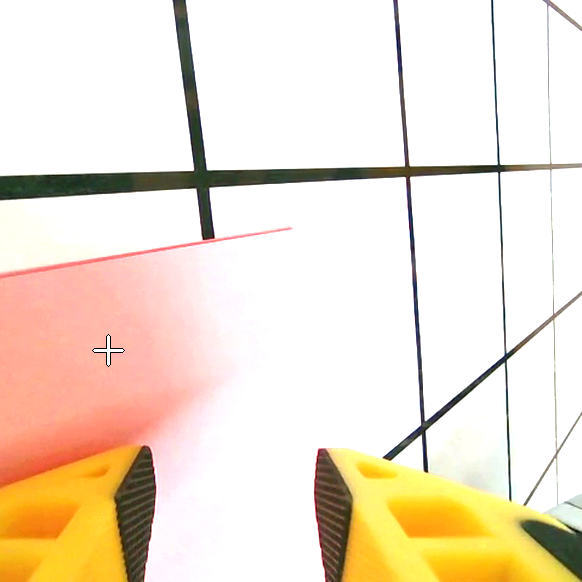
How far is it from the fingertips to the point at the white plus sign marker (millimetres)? 34
